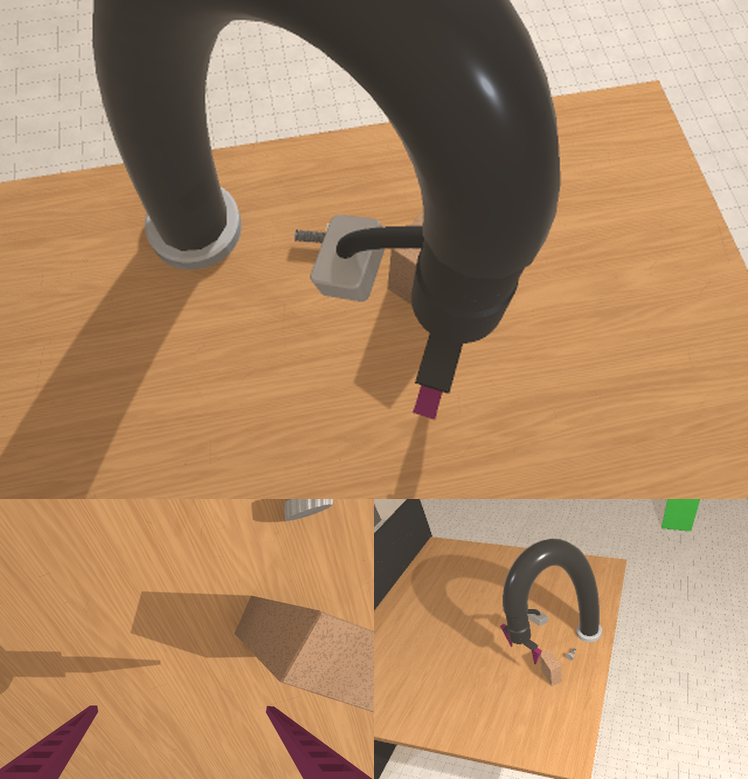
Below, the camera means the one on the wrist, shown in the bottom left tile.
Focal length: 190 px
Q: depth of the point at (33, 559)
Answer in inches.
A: About 6.1 in.
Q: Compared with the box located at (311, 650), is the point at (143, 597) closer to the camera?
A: no
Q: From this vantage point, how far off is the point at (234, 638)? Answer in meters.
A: Approximately 0.177 m.
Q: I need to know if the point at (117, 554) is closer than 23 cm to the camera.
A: yes
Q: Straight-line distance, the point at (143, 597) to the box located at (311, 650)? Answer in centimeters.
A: Looks like 13.2 cm.
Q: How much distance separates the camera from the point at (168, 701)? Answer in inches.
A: It's about 7.8 in away.
